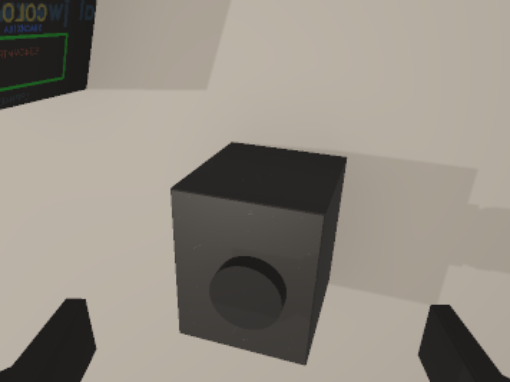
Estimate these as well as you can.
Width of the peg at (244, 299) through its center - 2.9 cm
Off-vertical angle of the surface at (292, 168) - 0°
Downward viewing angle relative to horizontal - 62°
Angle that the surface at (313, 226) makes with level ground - 0°
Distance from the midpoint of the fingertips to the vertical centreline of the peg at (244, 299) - 1.3 cm
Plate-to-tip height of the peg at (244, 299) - 0.7 cm
